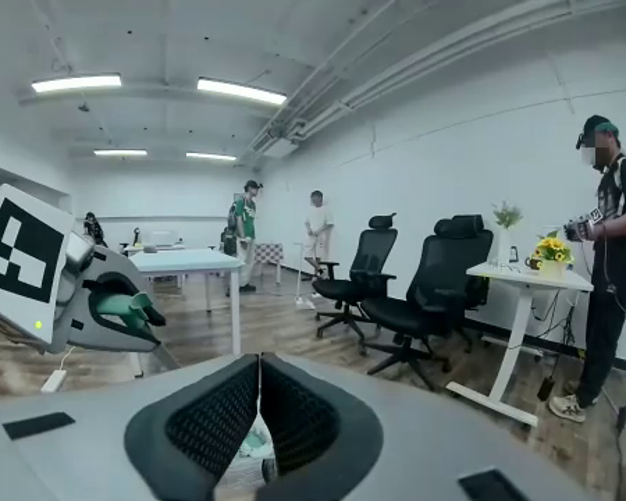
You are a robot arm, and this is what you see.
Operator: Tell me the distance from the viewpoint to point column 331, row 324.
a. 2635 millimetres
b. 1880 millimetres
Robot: b. 1880 millimetres
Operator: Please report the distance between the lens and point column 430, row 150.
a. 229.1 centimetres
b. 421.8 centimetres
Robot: a. 229.1 centimetres
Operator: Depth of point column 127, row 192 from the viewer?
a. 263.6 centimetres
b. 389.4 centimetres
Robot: b. 389.4 centimetres
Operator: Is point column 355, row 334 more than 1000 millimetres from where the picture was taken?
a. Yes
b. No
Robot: a. Yes
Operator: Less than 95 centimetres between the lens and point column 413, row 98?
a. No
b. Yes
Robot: a. No
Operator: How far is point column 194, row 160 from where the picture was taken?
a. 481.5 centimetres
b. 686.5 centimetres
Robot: a. 481.5 centimetres
